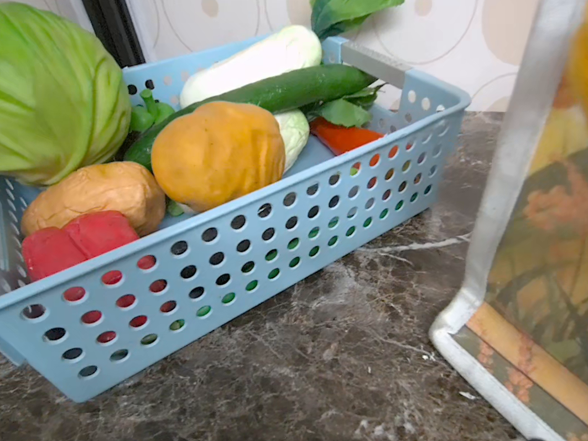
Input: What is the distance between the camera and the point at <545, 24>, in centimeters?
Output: Approximately 11.7 centimeters.
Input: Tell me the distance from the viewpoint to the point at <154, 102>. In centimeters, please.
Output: Approximately 31.4 centimeters.
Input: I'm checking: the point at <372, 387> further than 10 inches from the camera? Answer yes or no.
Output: No.
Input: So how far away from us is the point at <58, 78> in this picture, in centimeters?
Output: Approximately 22.4 centimeters.
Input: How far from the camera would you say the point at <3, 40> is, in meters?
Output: Approximately 0.210 meters.
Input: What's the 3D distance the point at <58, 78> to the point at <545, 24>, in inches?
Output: Approximately 9.3 inches.
